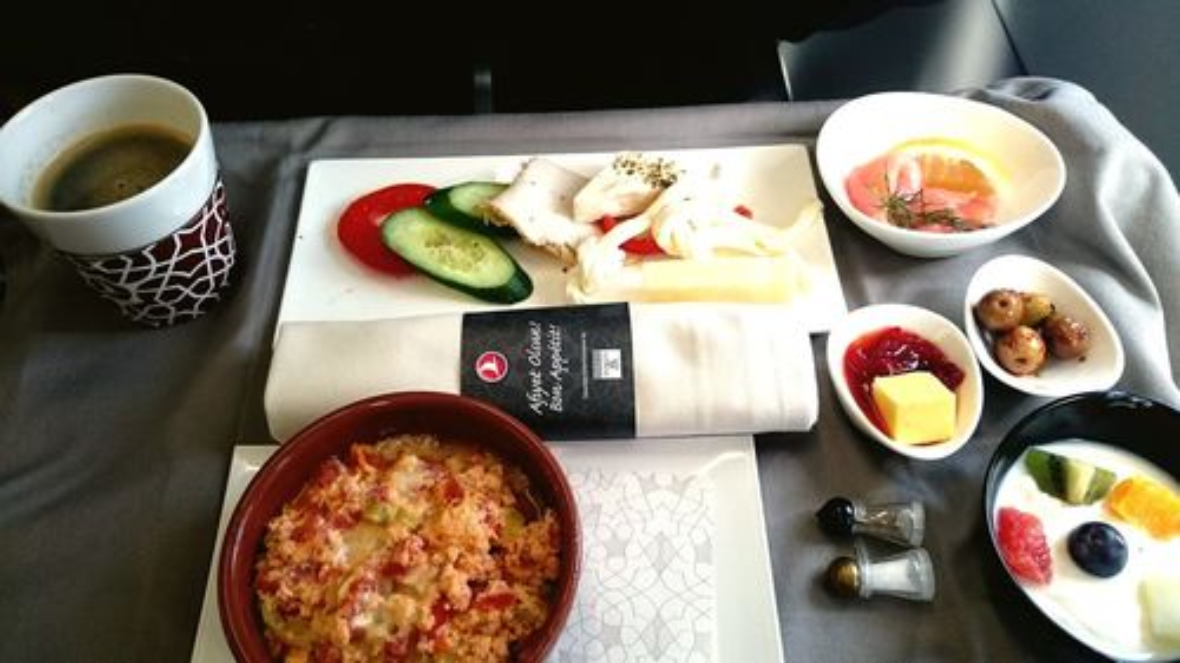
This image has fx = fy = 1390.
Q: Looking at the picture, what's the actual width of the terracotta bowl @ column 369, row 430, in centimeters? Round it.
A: 12 centimeters, roughly.
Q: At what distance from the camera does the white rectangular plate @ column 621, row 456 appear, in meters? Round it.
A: Close to 0.54 meters.
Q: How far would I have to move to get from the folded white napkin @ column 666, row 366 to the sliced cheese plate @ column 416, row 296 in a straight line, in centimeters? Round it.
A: Somewhere around 12 centimeters.
